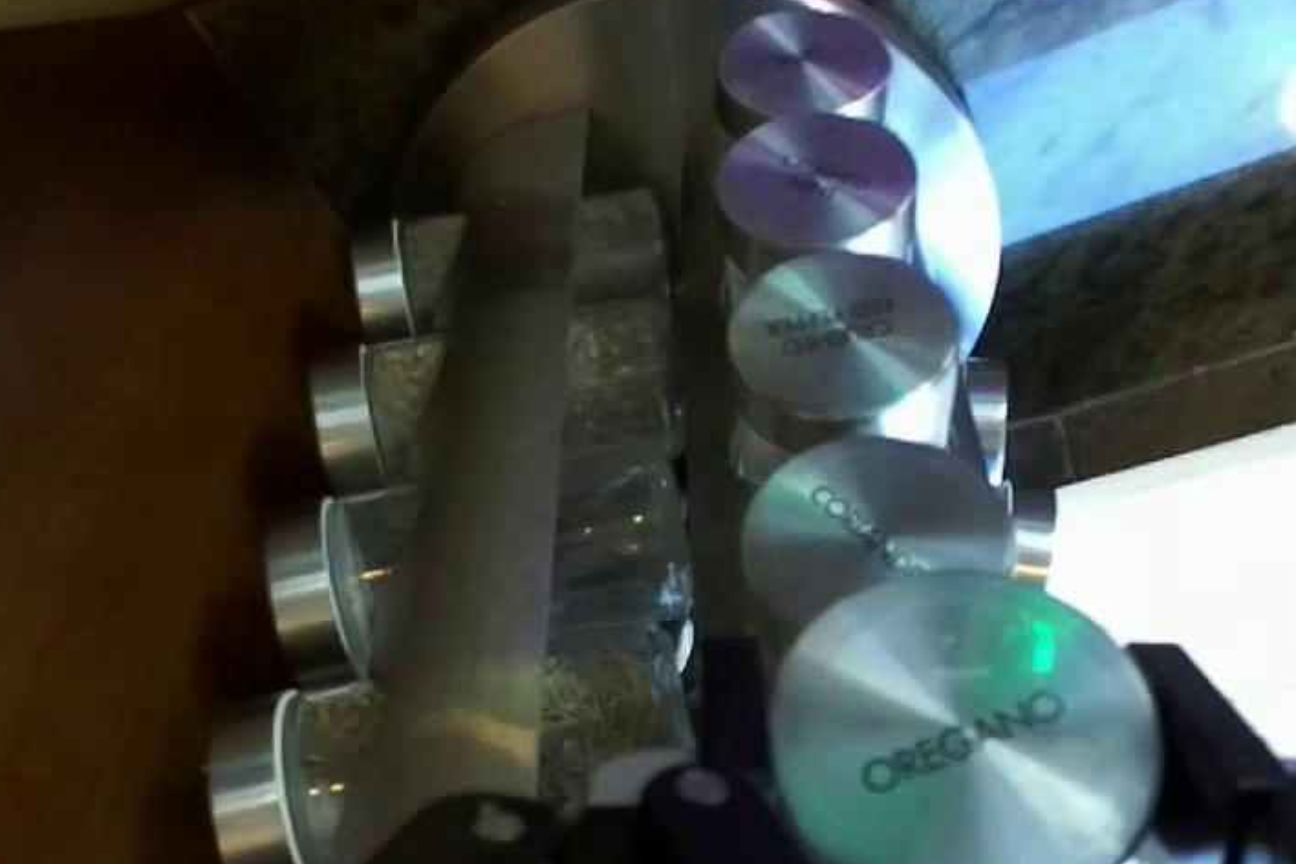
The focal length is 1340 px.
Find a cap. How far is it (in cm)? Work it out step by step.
Location: (806, 61)
Endpoints: (718, 77), (890, 56)
Span in the image = √((890 - 718)² + (77 - 56)²) = 173 px
Actual span ≈ 4.5 cm
Depth = focal length · actual span / span in the image = 1340 · 4.5 / 173 = 34.9 cm
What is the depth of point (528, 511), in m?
0.293
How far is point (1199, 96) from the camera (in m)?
0.412
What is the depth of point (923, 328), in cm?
25.3
